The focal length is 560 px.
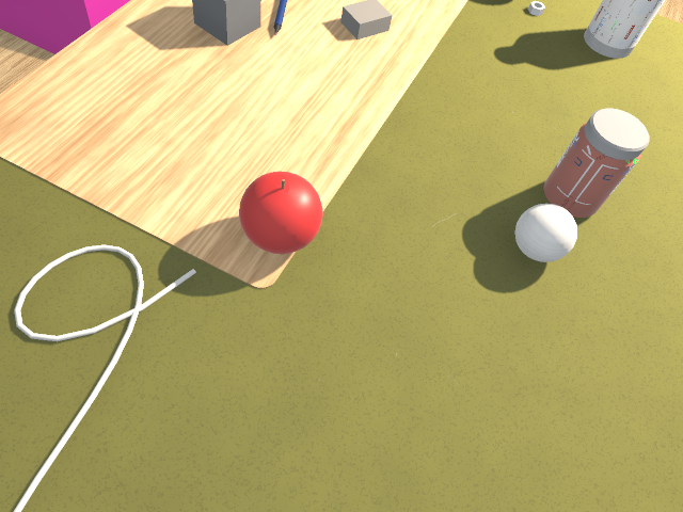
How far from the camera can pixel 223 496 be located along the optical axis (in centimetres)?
40.4

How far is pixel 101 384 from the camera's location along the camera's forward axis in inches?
17.03

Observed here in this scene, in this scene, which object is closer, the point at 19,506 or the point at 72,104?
the point at 19,506

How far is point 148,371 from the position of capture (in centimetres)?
44.7

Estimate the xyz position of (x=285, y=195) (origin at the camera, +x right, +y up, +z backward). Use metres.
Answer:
(-0.047, 0.051, -0.475)

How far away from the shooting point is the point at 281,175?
1.604 feet

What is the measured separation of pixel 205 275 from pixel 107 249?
0.090 metres

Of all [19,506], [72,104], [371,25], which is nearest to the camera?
[19,506]

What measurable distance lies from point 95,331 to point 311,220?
19.8 centimetres

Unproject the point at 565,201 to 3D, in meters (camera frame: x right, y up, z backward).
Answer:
(0.231, 0.057, -0.582)

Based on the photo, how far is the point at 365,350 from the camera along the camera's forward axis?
482 millimetres

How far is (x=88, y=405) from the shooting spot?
42.2cm

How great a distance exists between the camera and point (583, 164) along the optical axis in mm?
544

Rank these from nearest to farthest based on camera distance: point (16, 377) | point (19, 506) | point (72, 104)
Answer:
point (19, 506) < point (16, 377) < point (72, 104)

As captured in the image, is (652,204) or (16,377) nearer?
(16,377)

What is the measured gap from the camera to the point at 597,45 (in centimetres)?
77.2

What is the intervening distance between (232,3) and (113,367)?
1.403ft

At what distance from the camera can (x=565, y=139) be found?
66.8cm

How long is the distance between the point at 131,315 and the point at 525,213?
369 mm

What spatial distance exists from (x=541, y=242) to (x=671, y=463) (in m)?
0.210

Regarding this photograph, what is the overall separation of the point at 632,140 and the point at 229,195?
0.383 meters

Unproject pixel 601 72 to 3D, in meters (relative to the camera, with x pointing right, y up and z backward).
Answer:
(0.347, 0.246, -0.753)
